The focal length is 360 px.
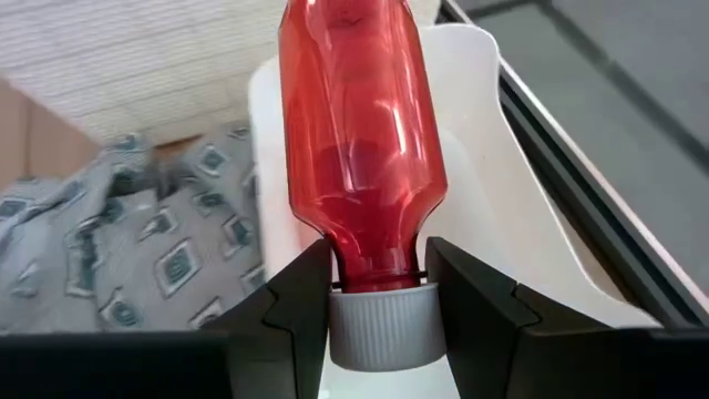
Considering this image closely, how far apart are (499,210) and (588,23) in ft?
5.06

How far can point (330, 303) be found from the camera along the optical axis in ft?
0.29

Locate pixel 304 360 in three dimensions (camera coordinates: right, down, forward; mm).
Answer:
(-9, 31, 69)

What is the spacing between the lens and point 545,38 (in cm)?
132.6

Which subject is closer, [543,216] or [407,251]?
[407,251]

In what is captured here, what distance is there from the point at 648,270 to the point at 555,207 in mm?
57

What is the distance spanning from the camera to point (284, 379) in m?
0.06

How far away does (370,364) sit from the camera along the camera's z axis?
8.1cm

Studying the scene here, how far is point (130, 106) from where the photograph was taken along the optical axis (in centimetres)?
22.8

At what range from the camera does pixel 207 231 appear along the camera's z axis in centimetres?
16.1

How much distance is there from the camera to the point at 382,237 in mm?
89

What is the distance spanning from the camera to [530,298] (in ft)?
0.22

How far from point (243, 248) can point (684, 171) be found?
1.33 meters

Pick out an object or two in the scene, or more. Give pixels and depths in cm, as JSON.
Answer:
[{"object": "red bottle", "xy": [360, 133], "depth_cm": 9.0}]

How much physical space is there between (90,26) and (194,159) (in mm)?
82

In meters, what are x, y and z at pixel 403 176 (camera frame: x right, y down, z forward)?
(0.012, -0.006, 0.089)

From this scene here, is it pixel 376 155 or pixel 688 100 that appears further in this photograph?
pixel 688 100

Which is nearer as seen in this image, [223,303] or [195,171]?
[223,303]
